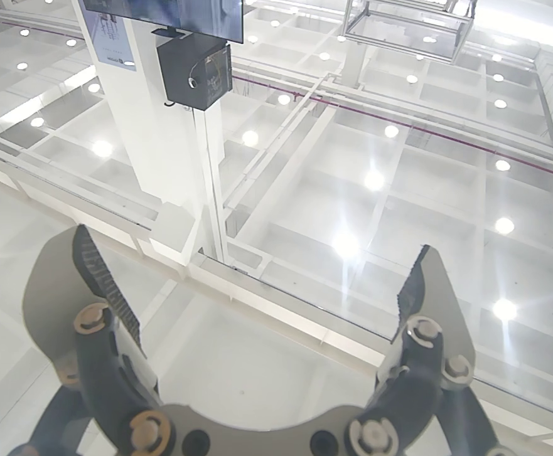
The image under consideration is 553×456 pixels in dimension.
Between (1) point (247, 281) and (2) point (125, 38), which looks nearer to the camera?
(2) point (125, 38)

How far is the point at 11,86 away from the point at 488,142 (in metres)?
7.66

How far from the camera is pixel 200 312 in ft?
11.06

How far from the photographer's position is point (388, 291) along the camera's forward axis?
318.9cm

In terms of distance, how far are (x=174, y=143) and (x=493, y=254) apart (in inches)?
144.73

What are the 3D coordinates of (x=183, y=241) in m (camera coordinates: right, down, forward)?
(-0.797, 0.118, 2.552)

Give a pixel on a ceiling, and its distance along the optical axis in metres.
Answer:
(382, 148), 4.382 metres

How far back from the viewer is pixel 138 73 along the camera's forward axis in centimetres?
172.9

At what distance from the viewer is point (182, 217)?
8.639 feet

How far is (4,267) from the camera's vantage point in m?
3.44

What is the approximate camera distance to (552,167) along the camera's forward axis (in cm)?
409.3

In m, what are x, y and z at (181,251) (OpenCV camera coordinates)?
(-0.816, 0.205, 2.558)

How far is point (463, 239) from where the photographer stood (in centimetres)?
360.0

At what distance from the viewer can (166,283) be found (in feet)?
11.46

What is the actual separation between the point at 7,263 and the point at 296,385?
375.7cm

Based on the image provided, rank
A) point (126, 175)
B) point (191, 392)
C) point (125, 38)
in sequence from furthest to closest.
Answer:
point (126, 175)
point (191, 392)
point (125, 38)

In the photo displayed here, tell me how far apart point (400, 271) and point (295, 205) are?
4.850 feet

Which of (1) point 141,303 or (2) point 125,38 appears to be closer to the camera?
(2) point 125,38
